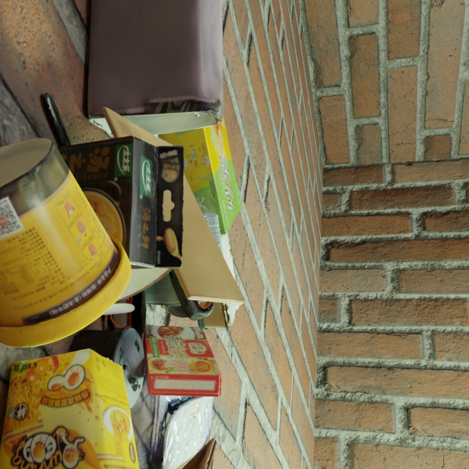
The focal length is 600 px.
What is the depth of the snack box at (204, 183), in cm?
88.9
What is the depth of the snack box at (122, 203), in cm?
54.1
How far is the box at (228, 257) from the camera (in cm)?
101.0
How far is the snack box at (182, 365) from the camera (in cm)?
67.3
